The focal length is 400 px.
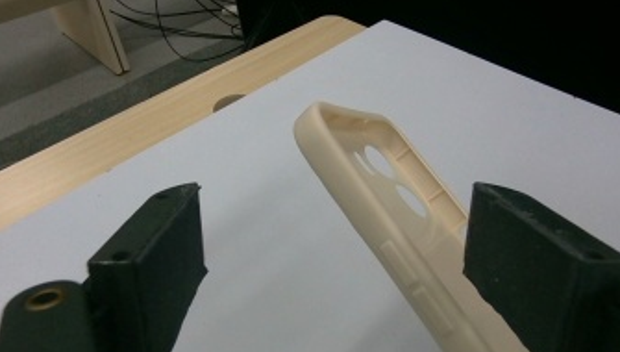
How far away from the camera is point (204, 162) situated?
35.4 cm

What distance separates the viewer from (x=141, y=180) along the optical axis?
13.31 inches

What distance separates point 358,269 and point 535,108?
0.265 metres

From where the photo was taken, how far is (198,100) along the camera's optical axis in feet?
1.468

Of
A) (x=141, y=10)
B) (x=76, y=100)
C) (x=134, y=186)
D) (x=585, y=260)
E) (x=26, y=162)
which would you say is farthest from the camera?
(x=141, y=10)

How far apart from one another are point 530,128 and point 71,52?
1.915 metres

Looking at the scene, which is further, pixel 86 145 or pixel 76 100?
pixel 76 100

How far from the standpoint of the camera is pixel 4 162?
127.5 cm

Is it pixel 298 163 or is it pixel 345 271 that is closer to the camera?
pixel 345 271

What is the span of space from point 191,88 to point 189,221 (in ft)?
1.338

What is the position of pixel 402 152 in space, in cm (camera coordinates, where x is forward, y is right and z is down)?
(19.3, 4.4, -1.1)

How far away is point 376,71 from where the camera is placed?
452mm

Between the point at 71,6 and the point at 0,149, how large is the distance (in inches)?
24.86

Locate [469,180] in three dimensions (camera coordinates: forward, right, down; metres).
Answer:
(0.342, 0.135, 0.004)

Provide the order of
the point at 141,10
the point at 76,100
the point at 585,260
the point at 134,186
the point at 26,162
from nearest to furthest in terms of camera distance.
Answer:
1. the point at 585,260
2. the point at 134,186
3. the point at 26,162
4. the point at 76,100
5. the point at 141,10

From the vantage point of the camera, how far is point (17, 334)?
5.4 centimetres

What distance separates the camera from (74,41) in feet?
5.823

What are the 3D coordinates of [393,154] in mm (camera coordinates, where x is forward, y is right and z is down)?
(194, 40, -10)

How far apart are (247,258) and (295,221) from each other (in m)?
0.048

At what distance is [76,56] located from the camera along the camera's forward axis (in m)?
1.718

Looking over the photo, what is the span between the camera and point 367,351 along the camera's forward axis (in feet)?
0.805

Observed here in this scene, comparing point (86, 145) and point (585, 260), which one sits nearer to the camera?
point (585, 260)
